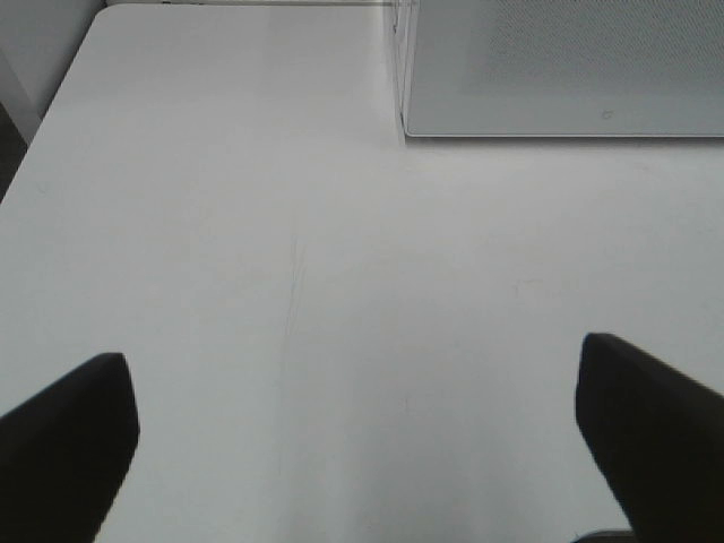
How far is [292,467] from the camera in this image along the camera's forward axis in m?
0.34

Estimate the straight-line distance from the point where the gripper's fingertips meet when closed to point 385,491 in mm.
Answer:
239

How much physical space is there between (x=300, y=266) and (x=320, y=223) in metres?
0.05

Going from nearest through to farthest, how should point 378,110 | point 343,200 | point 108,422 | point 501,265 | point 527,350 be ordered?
point 108,422, point 527,350, point 501,265, point 343,200, point 378,110

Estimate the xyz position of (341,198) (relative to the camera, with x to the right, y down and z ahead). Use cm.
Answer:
(-1.6, -4.2, 48.1)

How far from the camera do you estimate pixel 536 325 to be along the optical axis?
0.40 meters

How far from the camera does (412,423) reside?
1.170 ft

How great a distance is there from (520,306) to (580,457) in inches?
4.30

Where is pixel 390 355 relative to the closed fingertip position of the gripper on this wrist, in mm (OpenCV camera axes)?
(21, 44, 266)

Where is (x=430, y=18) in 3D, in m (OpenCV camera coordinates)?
(0.052, -0.170, 0.417)

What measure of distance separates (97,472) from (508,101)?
440 millimetres

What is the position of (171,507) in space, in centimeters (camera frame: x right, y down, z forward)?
(-11.0, 15.2, 32.8)

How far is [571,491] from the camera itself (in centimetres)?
33.1

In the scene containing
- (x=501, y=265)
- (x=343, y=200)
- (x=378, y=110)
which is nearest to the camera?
(x=501, y=265)

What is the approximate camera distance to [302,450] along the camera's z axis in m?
0.35

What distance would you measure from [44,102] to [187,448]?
418mm

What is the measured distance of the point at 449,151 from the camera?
1.684 feet

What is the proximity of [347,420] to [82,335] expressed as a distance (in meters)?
0.20

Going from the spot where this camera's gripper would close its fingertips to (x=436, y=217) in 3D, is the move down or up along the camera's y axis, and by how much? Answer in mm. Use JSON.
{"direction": "up", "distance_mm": 56}

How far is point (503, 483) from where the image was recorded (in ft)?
1.10

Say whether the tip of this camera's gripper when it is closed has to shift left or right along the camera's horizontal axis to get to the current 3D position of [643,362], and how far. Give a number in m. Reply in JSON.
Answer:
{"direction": "right", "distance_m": 0.052}

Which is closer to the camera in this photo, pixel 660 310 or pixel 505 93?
pixel 660 310

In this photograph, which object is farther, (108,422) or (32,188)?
(32,188)

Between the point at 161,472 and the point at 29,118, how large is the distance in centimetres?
40.5

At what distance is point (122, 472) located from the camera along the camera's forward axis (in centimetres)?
11.5

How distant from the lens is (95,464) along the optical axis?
104 mm

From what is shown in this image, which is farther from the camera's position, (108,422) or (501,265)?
(501,265)
